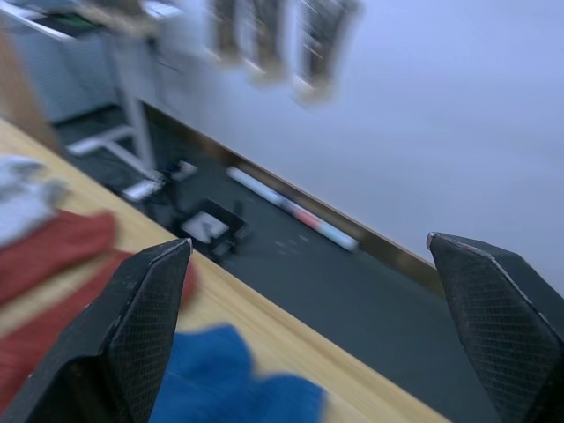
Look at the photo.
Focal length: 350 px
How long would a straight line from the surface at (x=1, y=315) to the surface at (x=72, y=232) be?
93 millimeters.
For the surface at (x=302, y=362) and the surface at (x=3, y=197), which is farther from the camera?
The surface at (x=3, y=197).
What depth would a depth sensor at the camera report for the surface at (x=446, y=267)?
96 millimeters.
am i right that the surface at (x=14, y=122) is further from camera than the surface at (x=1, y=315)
Yes.
